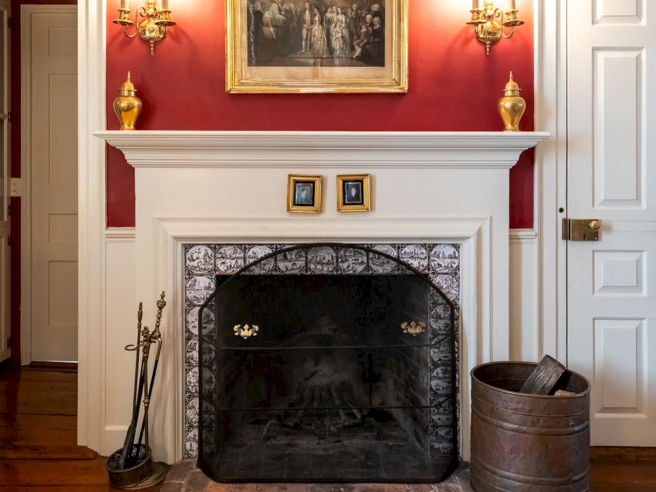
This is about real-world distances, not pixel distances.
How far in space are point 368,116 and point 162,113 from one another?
847 millimetres

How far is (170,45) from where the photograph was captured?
2.22 m

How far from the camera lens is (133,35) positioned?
2.21 m

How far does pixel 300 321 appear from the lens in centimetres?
217

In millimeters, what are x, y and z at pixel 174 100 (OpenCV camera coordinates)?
(-633, -599, 2230)

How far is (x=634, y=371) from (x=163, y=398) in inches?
78.4

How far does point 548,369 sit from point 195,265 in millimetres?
1416

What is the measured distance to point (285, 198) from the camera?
2.16 m

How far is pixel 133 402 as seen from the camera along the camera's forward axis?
2.17m

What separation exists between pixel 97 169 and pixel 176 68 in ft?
1.72

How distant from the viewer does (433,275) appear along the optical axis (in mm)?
2225

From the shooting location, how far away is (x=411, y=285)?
7.35 ft

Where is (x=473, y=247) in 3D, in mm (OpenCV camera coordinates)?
(581, 8, 2172)

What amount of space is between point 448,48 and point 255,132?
2.89 ft

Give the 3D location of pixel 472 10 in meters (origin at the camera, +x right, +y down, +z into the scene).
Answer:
(0.58, -0.95, 2.19)

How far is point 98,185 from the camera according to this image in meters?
2.23

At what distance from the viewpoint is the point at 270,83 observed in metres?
2.21

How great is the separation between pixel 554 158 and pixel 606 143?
225mm
